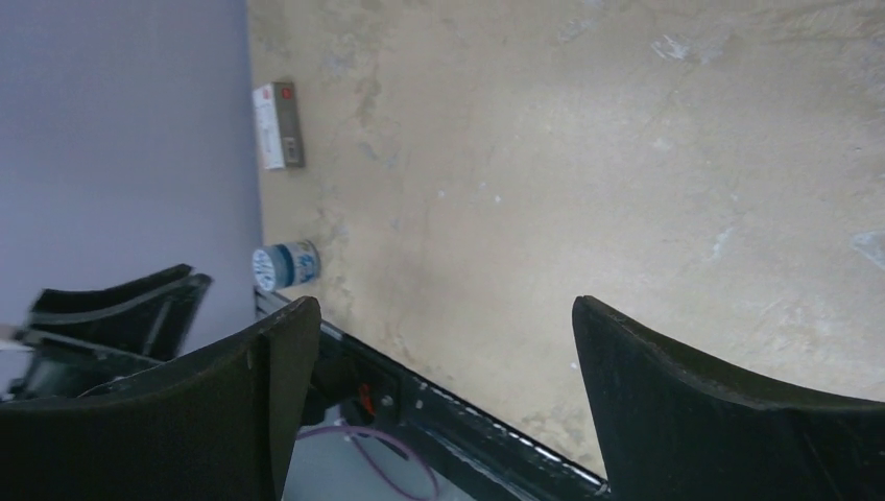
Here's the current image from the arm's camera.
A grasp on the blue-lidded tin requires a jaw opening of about 6.1 cm.
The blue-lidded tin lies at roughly 62.1 cm from the camera.
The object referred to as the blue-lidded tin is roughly 9.0 cm long.
